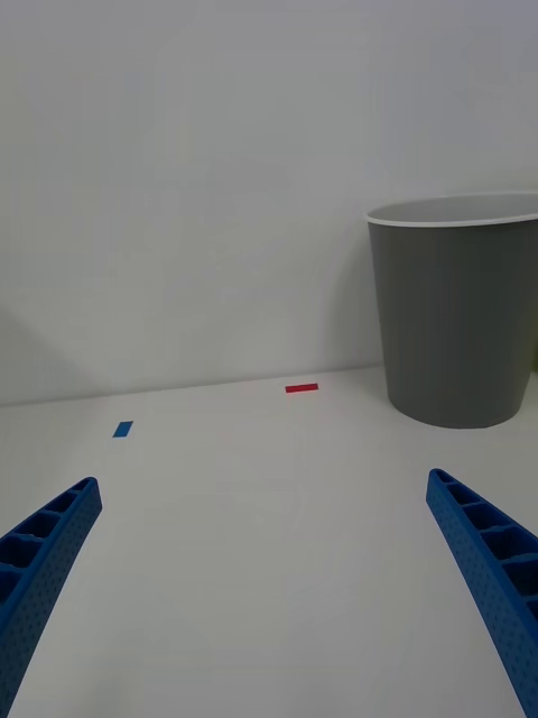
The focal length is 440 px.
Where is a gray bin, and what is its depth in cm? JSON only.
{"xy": [458, 303], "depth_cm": 42.1}
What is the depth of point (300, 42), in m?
0.482
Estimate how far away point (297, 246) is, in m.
0.579
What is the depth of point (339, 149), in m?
0.530
